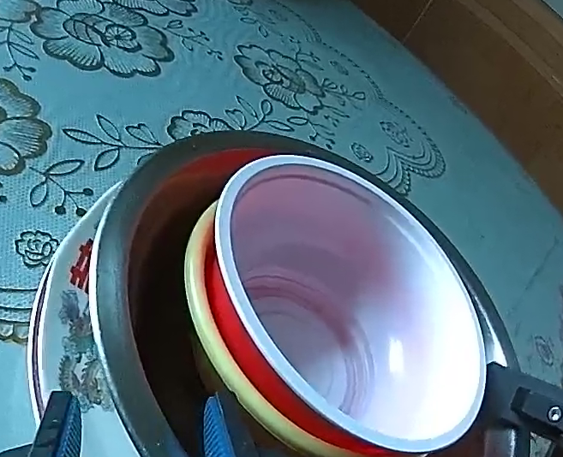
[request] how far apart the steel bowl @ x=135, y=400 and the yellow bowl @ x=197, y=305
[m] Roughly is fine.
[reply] 0.04 metres.
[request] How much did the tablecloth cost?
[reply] I can't tell the tablecloth's price from the photo.
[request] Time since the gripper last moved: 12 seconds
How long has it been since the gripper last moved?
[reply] 12 seconds
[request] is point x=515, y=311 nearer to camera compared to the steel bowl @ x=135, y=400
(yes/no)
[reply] No.
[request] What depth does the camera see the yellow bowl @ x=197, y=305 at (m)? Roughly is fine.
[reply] 0.15 metres.
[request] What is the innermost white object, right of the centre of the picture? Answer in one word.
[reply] Bowl
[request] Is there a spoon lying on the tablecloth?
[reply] No, there isn't.
